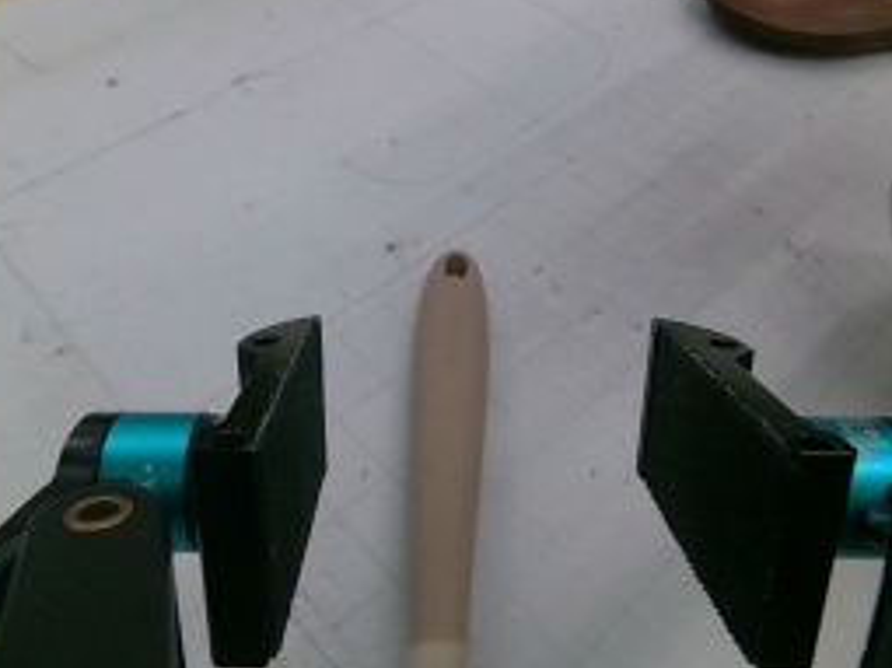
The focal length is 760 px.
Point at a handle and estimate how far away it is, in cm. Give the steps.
Position in the image: (442, 449)
Endpoints: (411, 506), (478, 508)
Size in the image = √((478 - 411)² + (508 - 506)²) = 67 px
Physical size ≈ 1.7 cm
Depth = focal length × physical size / size in the image = 760 × 1.7 / 67 = 19.3 cm
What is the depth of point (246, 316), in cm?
25.2
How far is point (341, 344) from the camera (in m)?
0.25
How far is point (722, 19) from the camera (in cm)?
36.9
